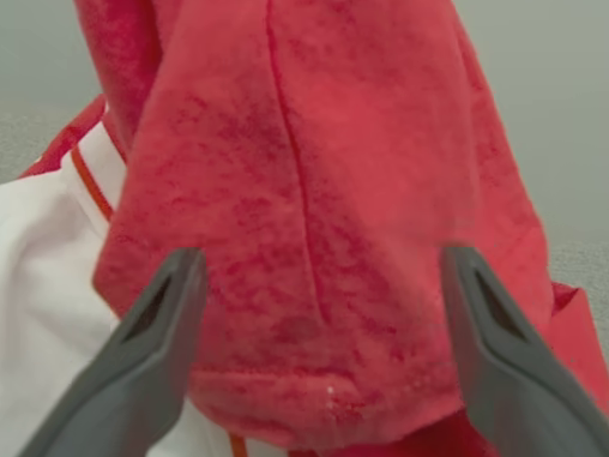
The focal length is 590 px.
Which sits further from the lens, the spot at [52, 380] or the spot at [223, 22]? spot at [52, 380]
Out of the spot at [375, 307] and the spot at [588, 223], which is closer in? spot at [375, 307]
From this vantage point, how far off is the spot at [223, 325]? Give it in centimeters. 12
